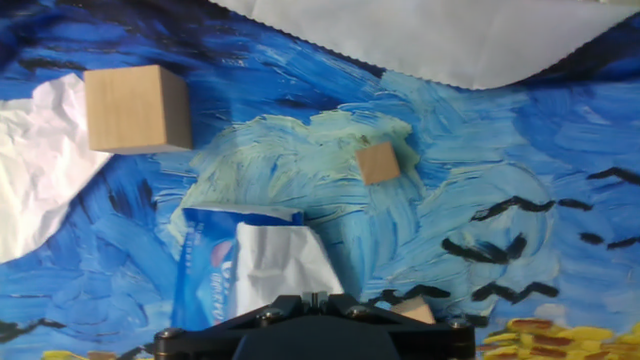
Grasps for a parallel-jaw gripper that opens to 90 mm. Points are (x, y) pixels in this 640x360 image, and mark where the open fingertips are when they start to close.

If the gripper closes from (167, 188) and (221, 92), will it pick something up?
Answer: No

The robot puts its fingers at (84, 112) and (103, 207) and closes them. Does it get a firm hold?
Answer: No

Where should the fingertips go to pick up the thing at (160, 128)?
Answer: [[133, 65], [149, 161]]

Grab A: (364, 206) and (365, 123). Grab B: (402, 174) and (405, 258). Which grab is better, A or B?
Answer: A

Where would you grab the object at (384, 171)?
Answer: [[346, 172], [404, 155]]

